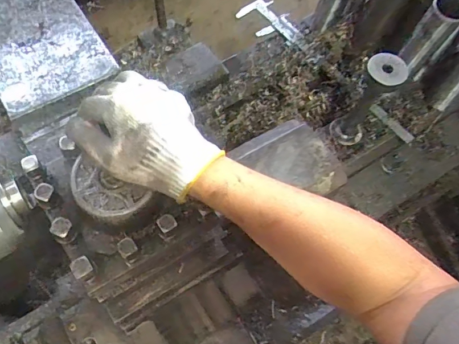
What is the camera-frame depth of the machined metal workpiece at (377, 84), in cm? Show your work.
Edges: (398, 56), (333, 139)
True size parallel to the image plane ≈ 16.4 cm
Size in the image = √((398 − 333)² + (139 − 56)²) = 105 px
Focal length ≈ 400 px
Distance from the camera = focal length × true size / size in the image = 400 × 16.4 / 105 = 62.5 cm
